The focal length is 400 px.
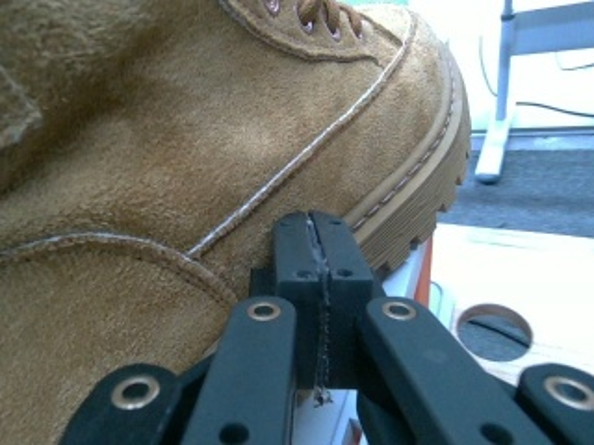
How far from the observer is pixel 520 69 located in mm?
1789

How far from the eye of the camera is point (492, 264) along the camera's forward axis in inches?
13.87

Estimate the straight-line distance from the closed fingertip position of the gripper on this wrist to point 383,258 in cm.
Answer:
3.5

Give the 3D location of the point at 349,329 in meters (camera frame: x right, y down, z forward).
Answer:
(0.010, 0.021, 0.081)

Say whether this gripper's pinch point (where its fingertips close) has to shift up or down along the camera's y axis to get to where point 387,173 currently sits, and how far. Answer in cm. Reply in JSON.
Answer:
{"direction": "up", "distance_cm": 2.2}

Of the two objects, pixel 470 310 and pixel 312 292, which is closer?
pixel 312 292

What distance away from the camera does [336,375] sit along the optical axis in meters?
0.082

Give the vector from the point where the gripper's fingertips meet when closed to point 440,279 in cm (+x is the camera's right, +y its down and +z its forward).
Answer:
(11.8, 4.1, 23.2)

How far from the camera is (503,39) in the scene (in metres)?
1.354

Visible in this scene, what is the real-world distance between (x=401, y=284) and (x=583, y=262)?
26.7 centimetres

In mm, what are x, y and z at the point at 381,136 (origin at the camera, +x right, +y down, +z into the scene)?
(26, -27, 126)

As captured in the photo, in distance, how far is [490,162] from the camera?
1.356 meters

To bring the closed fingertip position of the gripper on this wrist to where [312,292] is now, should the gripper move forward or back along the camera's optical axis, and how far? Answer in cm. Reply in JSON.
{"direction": "back", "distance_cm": 3.5}

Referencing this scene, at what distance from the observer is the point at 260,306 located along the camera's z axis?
0.070 metres

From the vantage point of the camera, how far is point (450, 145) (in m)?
0.143

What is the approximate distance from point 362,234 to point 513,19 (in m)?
1.518

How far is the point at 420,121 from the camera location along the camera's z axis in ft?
0.454

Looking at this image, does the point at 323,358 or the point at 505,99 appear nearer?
the point at 323,358

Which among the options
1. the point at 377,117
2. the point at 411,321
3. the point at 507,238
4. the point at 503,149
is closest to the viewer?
the point at 411,321

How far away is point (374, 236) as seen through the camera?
12.6cm

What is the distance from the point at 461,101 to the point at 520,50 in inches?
58.73

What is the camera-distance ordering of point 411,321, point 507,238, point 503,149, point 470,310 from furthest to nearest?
point 503,149 > point 507,238 > point 470,310 > point 411,321

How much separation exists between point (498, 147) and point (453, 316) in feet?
4.107

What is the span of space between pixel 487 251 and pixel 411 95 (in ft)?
0.889

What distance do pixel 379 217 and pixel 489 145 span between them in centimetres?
146.5

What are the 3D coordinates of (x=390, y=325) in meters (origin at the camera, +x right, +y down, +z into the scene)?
(0.015, 0.017, 0.068)

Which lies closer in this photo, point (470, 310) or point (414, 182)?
point (414, 182)
